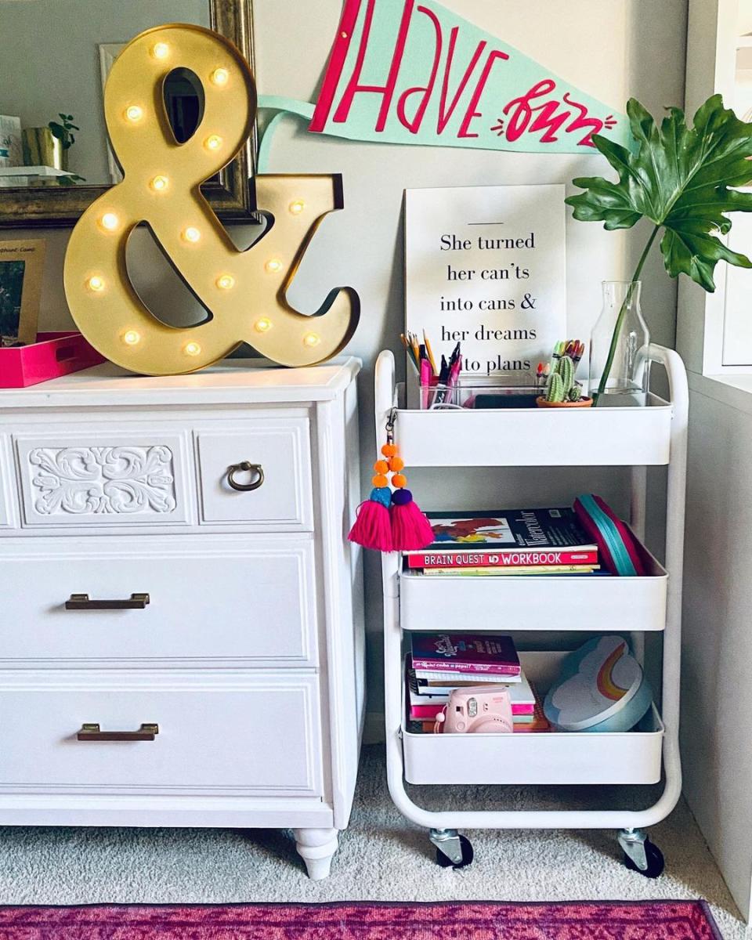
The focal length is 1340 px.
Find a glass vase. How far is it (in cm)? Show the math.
Pixel: (620, 347)
Endpoints: (617, 403), (622, 281)
Span in the image = √((622 - 617)² + (403 - 281)²) = 122 px
Physical span ≈ 18.2 cm
Distance = focal length · physical span / span in the image = 1340 · 18.2 / 122 = 199.9 cm
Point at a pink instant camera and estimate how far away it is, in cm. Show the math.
Pixel: (476, 711)
Endpoints: (436, 718), (511, 706)
Span in the image = √((511 - 436)² + (718 - 706)²) = 76 px
Physical span ≈ 11.1 cm
Distance = focal length · physical span / span in the image = 1340 · 11.1 / 76 = 195.7 cm
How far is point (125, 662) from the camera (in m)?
1.889
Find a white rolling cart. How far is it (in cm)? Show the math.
Pixel: (533, 612)
Endpoints: (533, 826), (551, 409)
Span in the image = √((551 - 533)² + (826 - 409)²) = 417 px
Physical span ≈ 59.9 cm
Distance = focal length · physical span / span in the image = 1340 · 59.9 / 417 = 192.5 cm
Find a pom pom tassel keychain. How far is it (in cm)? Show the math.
Pixel: (391, 507)
Endpoints: (391, 410), (393, 550)
Span in the image = √((393 - 391)² + (550 - 410)²) = 140 px
Physical span ≈ 19.5 cm
Distance = focal length · physical span / span in the image = 1340 · 19.5 / 140 = 186.6 cm
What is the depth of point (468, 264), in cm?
214.1
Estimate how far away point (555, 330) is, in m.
2.145
